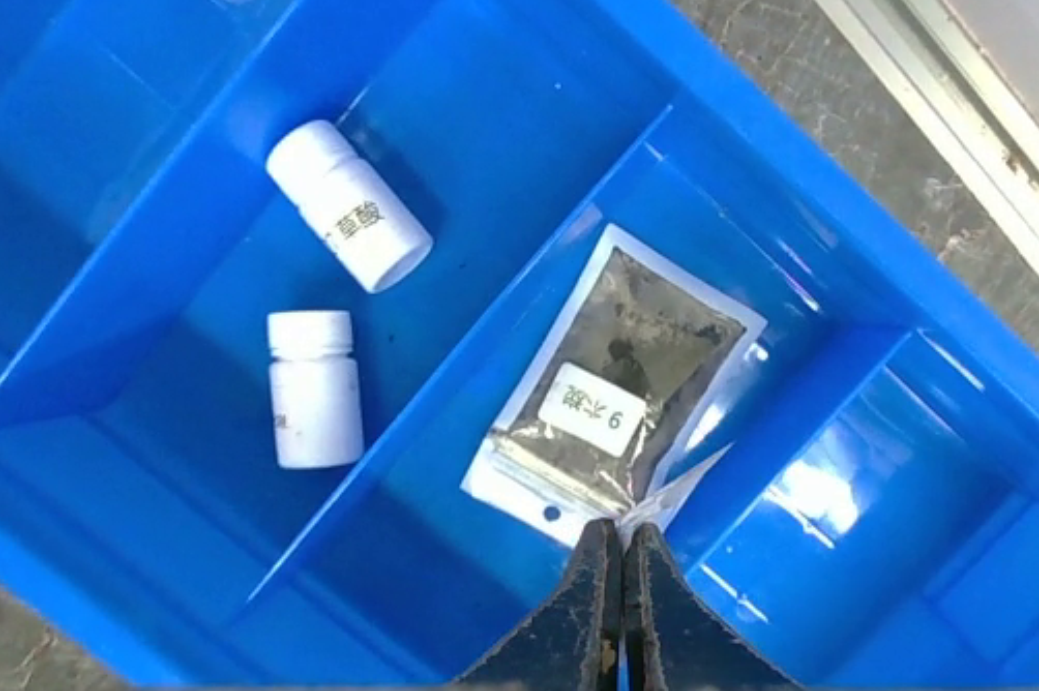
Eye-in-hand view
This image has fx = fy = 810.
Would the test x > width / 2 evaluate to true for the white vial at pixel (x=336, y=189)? no
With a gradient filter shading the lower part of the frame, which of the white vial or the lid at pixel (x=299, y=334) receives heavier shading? the lid
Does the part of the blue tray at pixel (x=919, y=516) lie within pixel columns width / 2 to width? yes
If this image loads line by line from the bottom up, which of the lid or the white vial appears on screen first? the lid
